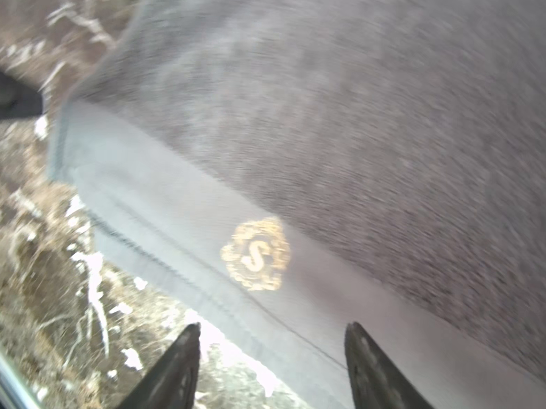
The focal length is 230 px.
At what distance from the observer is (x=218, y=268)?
178mm

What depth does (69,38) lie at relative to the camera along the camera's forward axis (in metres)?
0.24

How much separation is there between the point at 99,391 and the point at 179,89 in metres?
0.24

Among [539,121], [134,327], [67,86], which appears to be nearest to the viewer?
[539,121]

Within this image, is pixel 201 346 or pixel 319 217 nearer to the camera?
pixel 319 217

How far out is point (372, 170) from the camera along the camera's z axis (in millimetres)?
154

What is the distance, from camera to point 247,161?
0.17m

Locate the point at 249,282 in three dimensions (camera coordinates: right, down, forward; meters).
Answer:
(-0.017, 0.053, 0.171)

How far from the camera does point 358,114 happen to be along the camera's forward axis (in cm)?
15.9

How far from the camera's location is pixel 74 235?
0.21 meters

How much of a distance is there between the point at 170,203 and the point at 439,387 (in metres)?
0.21

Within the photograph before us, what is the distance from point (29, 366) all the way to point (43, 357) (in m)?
0.02

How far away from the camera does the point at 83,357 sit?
0.20 meters

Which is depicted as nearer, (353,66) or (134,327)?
(353,66)

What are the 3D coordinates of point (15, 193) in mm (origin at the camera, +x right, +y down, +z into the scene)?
(-261, -11, 235)

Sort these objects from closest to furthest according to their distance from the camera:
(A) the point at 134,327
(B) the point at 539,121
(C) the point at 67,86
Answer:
(B) the point at 539,121, (A) the point at 134,327, (C) the point at 67,86

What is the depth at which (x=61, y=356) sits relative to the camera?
0.678 ft

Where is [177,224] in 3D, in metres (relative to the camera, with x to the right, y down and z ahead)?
(-0.074, 0.015, 0.181)

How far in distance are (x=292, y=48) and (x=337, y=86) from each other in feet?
0.14

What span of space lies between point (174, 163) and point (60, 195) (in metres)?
0.14

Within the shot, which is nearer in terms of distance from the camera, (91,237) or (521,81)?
(521,81)

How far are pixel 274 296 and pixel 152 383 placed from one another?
0.357 ft

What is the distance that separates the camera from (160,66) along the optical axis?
0.20 m
